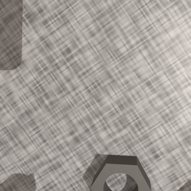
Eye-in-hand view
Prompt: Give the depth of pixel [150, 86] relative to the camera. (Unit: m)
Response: 0.159

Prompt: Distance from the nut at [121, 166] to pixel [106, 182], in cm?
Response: 2.1

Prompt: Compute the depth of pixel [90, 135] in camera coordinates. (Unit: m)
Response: 0.166

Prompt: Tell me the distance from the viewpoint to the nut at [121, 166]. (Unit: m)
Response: 0.152

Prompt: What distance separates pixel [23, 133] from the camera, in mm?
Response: 170

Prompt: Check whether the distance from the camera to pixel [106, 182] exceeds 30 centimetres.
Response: no

